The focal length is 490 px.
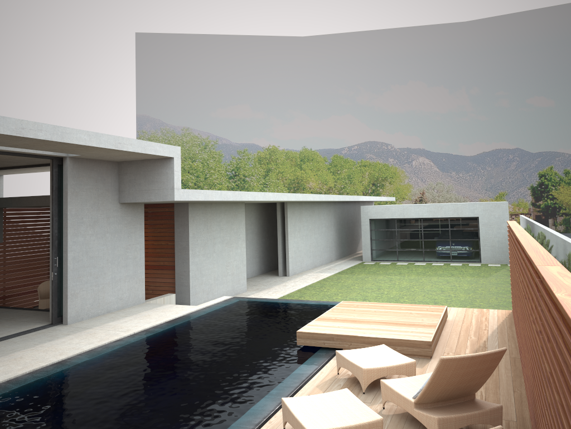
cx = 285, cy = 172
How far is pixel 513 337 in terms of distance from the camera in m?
7.76

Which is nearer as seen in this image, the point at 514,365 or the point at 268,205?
the point at 514,365

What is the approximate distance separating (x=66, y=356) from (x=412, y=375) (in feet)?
16.7

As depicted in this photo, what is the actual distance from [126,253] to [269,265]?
1098cm

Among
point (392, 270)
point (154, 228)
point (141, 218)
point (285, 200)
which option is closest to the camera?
point (141, 218)

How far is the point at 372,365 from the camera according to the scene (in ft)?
18.9

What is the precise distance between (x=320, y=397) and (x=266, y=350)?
2746 millimetres

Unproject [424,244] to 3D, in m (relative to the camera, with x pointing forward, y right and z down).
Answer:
(23.73, 6.70, 3.43)

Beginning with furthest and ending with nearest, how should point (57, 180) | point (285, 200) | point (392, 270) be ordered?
1. point (392, 270)
2. point (285, 200)
3. point (57, 180)

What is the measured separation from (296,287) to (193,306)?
21.5 ft

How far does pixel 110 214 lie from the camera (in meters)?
10.7

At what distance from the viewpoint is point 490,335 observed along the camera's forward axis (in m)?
7.89

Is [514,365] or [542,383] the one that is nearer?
[542,383]

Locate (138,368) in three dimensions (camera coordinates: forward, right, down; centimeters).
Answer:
(677, -202, 268)

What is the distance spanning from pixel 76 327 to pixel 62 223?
2.04 meters

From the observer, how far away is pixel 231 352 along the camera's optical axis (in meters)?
7.43

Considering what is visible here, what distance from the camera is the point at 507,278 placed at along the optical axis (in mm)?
17812

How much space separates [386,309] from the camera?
351 inches

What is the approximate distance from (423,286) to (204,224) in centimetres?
771

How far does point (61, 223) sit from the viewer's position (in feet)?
32.1

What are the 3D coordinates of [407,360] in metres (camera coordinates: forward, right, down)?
(5.87, 1.45, 2.22)

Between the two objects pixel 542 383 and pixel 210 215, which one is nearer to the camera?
pixel 542 383

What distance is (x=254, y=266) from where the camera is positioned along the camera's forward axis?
20229 mm
